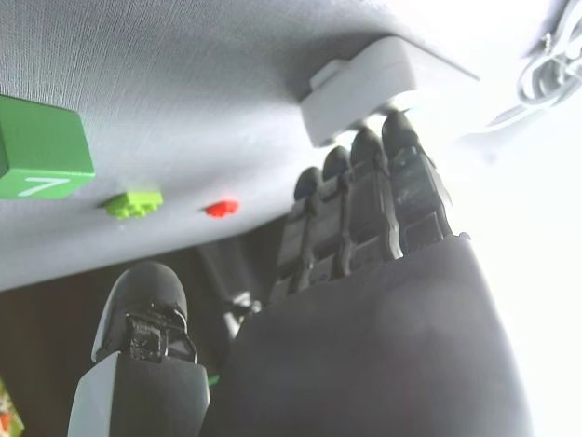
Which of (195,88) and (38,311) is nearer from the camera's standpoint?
(195,88)

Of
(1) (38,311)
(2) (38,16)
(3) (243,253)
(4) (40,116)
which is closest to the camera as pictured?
(2) (38,16)

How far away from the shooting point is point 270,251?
2.893 feet

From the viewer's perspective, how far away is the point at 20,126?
11.8 cm

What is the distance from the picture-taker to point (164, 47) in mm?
117

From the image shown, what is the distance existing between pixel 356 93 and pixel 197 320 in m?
0.762

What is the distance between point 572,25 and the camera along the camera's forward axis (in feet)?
0.527

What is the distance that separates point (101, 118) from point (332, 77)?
0.115 m

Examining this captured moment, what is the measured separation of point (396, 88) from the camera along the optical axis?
5.75 inches

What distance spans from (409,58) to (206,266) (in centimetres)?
75.1

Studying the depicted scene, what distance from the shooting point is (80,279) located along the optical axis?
0.646 meters

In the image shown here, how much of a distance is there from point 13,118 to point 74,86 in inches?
0.93

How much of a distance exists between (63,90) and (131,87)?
2.4 centimetres

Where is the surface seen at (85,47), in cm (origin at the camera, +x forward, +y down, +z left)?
(10.6, -5.6, 6.7)

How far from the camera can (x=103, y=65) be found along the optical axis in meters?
0.117

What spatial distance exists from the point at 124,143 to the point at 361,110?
0.131m

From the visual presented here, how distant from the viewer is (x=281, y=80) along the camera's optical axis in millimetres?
163

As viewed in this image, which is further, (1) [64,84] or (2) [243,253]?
(2) [243,253]

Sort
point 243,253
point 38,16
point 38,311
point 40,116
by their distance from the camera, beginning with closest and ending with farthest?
1. point 38,16
2. point 40,116
3. point 38,311
4. point 243,253

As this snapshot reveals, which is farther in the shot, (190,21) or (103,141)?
(103,141)

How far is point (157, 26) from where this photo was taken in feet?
0.351

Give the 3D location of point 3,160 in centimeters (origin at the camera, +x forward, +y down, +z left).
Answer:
(11.2, -2.0, 10.0)

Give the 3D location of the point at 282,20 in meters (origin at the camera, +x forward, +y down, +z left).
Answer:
(0.121, -0.075, 0.003)
